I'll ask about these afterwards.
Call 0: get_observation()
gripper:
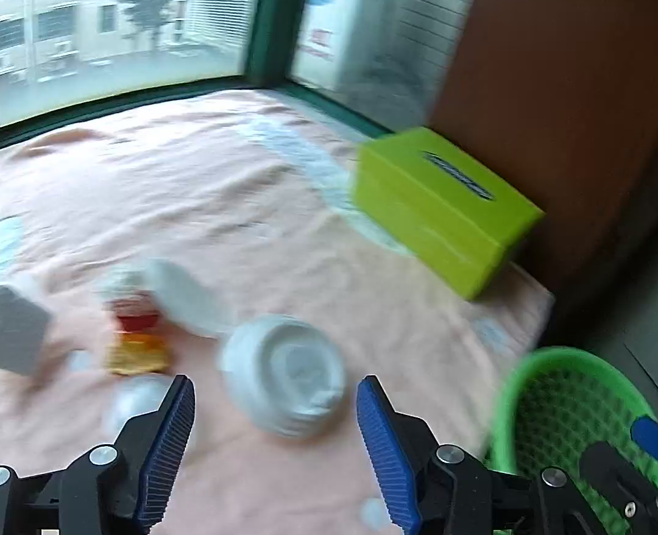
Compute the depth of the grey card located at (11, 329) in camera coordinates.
Around 19.6cm.
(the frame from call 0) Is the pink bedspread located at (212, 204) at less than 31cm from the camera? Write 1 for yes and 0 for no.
0
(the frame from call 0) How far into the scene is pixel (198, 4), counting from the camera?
The depth is 58.9cm.
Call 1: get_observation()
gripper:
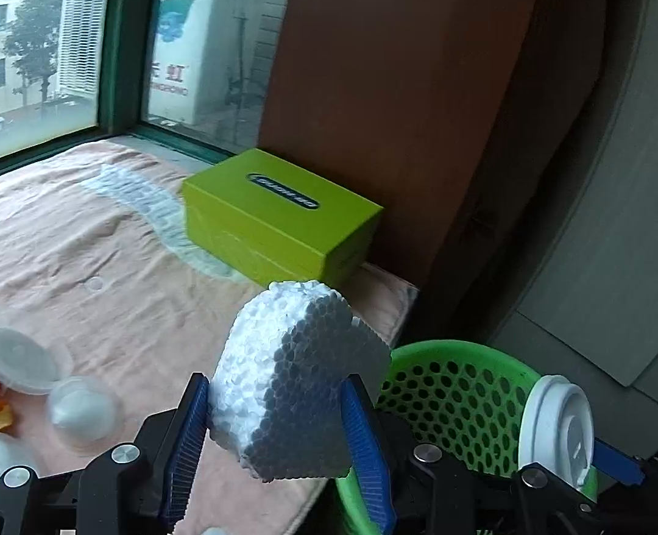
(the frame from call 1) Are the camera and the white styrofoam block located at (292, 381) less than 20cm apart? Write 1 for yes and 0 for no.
1
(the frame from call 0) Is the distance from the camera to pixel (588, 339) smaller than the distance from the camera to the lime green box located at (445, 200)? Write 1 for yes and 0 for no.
0
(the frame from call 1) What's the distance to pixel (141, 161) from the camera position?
Somewhere near 63.1cm.
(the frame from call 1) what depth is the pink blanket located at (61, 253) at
Looks like 37.7cm.
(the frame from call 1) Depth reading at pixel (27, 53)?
45.9cm or so.
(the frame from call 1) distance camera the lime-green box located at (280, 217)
The lime-green box located at (280, 217) sits about 39.4cm away.
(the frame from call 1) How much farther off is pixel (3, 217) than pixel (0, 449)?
Close to 23.6cm.
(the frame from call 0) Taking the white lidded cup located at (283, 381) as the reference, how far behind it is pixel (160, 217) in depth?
13.9cm behind.
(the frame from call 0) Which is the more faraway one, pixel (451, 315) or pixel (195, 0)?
Pixel (195, 0) is further away.
